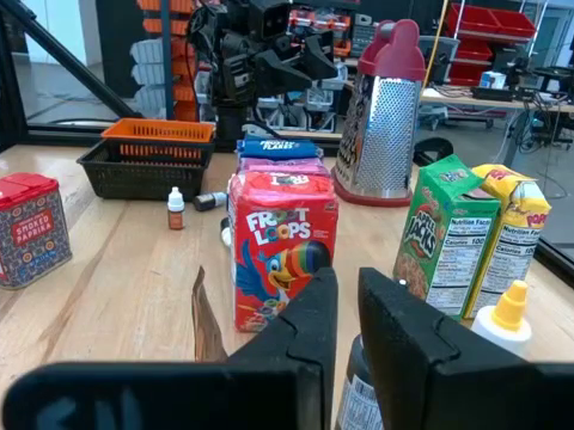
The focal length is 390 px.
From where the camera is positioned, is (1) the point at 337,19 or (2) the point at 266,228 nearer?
(2) the point at 266,228

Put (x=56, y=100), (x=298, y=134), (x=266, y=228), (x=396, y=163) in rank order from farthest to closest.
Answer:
1. (x=56, y=100)
2. (x=298, y=134)
3. (x=396, y=163)
4. (x=266, y=228)

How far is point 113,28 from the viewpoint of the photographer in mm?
4214

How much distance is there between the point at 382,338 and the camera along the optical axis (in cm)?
8.0

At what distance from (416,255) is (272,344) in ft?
0.990

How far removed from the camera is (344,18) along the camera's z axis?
2.181m

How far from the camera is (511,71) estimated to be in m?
2.774

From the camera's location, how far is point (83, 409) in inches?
1.43

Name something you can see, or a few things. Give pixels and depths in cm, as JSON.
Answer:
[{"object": "bottles", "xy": [508, 315], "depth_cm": 19.0}]

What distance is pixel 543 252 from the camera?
0.443 metres

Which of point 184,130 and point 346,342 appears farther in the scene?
point 184,130

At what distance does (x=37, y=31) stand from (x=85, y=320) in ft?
1.701

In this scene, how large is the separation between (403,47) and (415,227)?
267 millimetres

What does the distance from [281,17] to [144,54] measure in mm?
2569

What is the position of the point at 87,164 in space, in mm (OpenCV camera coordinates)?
(-238, -61, 472)

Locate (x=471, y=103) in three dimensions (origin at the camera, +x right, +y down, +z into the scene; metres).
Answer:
(1.141, -0.690, 2.319)

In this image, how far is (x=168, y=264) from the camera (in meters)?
0.391

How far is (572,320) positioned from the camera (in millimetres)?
354
